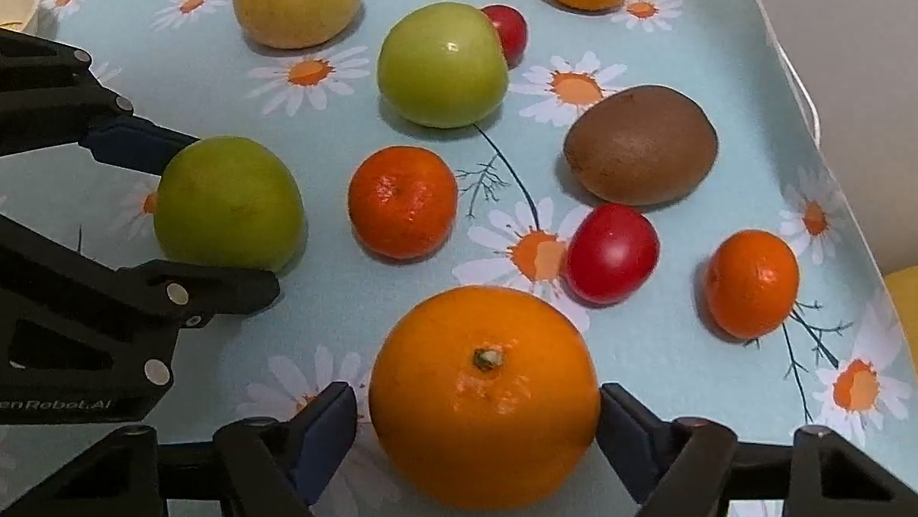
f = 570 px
Depth comparison between the blue daisy-print cloth and the kiwi: which is farther? Tell me briefly.
It's the blue daisy-print cloth.

11 centimeters wide hole, the large orange at (482,383) pass or not
Answer yes or no.
Yes.

Q: distance between the blue daisy-print cloth at (164,42) and the kiwi at (643,146), in cm? Tell me briefly.
28.4 centimeters

